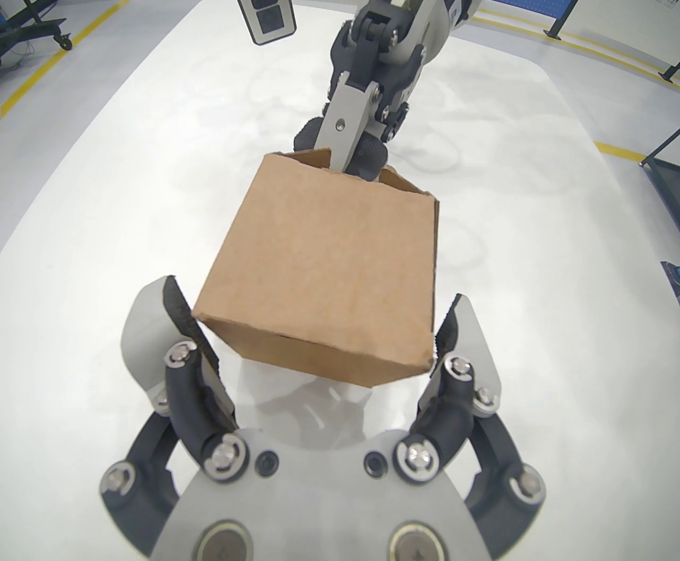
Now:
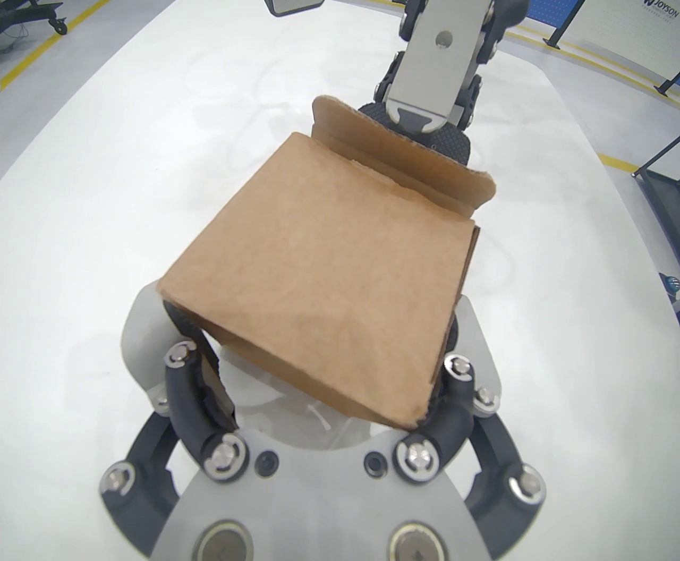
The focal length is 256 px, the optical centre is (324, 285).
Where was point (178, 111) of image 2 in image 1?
[187, 125]
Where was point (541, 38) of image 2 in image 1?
[542, 30]
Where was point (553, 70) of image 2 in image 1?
[555, 61]
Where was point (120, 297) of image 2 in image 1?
hidden
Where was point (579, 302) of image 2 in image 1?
[576, 291]
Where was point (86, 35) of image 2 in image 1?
[91, 50]
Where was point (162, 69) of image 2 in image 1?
[170, 86]
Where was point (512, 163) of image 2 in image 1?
[508, 159]
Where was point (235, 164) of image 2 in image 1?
[241, 173]
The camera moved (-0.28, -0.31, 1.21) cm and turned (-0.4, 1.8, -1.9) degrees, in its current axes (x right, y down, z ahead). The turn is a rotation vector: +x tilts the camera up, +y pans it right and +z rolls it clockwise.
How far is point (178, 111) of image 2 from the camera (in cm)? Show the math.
Match in image 1: (187, 125)
Lens distortion: too large to triangulate
Depth ≈ 21.6 cm
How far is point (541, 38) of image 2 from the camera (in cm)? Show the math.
Match in image 1: (542, 30)
Lens distortion: too large to triangulate
Depth ≈ 208.2 cm
